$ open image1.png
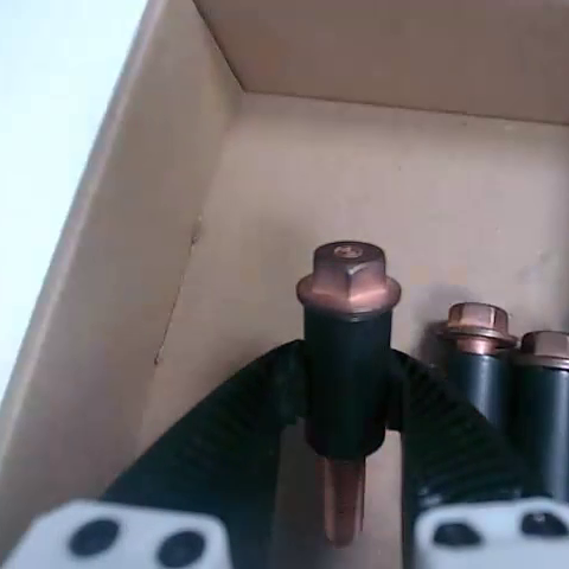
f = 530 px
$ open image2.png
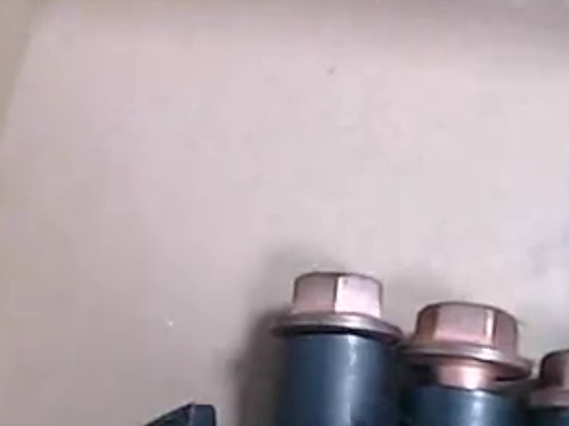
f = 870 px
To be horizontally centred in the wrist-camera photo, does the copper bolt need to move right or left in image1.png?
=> left
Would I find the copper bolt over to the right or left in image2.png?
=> right
